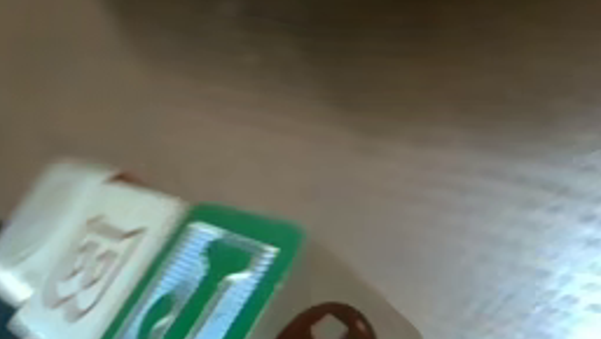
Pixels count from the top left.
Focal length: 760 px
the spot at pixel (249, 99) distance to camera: 22.7 centimetres
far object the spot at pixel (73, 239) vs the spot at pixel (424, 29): The spot at pixel (424, 29)
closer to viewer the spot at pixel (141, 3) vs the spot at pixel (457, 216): The spot at pixel (457, 216)
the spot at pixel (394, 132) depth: 19.5 centimetres
